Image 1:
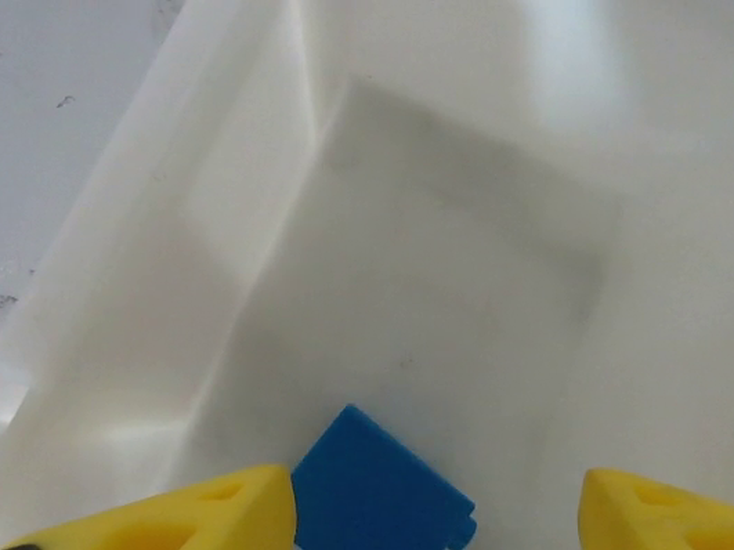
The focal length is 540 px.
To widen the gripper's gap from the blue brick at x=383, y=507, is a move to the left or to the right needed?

Right

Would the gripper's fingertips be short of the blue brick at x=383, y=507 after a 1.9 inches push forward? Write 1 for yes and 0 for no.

0

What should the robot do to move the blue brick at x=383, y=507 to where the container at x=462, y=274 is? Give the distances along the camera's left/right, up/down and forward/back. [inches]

0.8 inches right, then 2.3 inches up, then 1.8 inches forward

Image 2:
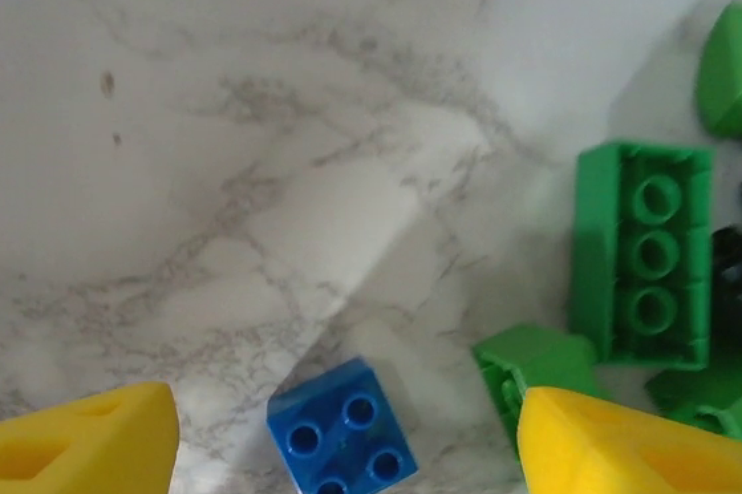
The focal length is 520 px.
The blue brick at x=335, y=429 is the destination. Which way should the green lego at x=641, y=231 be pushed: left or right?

Left

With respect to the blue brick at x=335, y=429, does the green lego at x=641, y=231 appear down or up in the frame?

Up

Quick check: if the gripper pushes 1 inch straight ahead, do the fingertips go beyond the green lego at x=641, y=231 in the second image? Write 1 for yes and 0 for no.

0

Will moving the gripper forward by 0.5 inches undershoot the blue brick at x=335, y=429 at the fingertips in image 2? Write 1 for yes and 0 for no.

1

